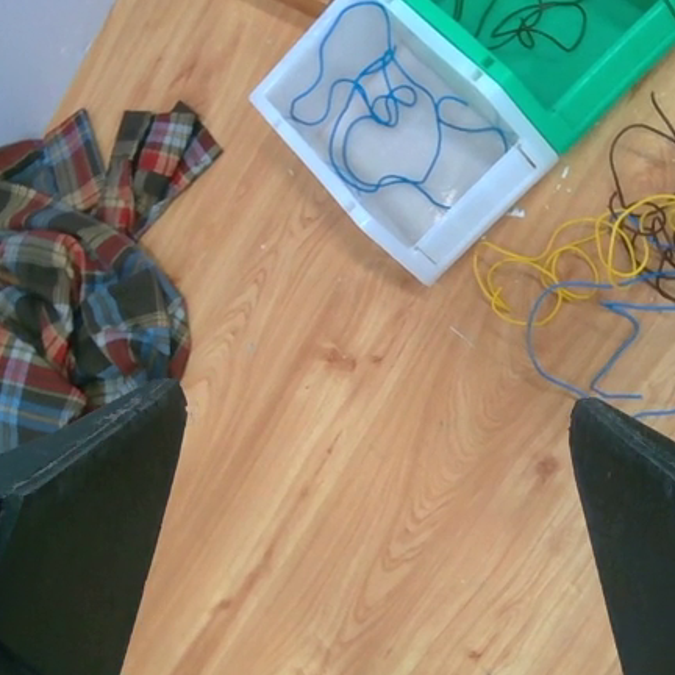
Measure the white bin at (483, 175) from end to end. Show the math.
Real span ≈ 18.4 cm
Edge pixels: (307, 34), (493, 221)
Span in pixels = √((493 − 307)² + (221 − 34)²) = 264 px
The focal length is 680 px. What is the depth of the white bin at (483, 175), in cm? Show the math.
Distance = focal length × real span / span in pixels = 680 × 18.4 / 264 = 47.4 cm
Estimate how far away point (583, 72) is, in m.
0.459
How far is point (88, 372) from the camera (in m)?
0.577
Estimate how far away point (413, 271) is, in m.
0.449
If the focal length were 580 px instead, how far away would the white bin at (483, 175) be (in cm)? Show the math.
Distance = focal length × real span / span in pixels = 580 × 18.4 / 264 = 40.4 cm
